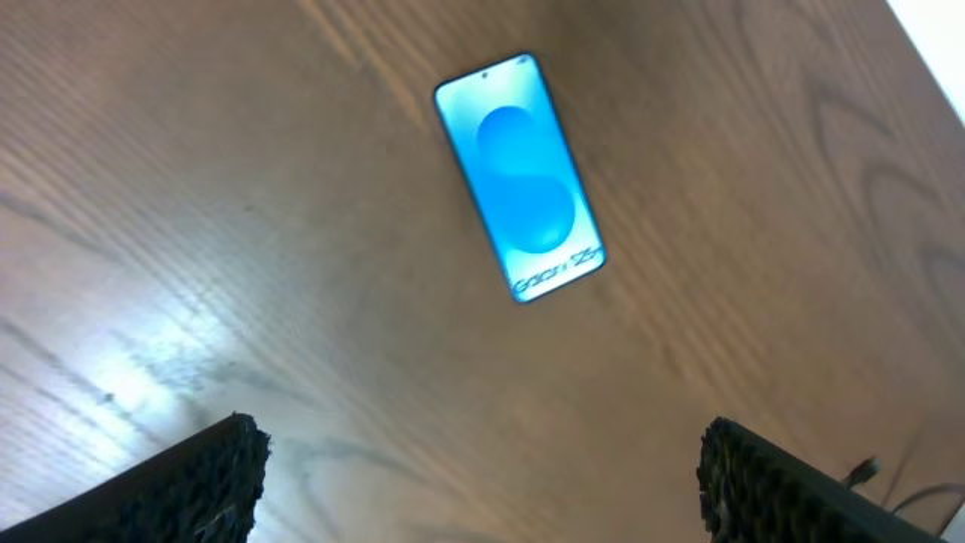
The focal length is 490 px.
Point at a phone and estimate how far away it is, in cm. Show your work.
Pixel: (493, 103)
Opposite edges: (480, 69), (566, 282)
Span in pixels = √((566 - 480)² + (282 - 69)²) = 230 px
Real span ≈ 15.6 cm
Distance from the camera = focal length · real span / span in pixels = 490 · 15.6 / 230 = 33.2 cm
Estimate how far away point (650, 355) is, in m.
0.389
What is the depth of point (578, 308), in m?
0.367
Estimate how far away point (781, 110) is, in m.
0.392
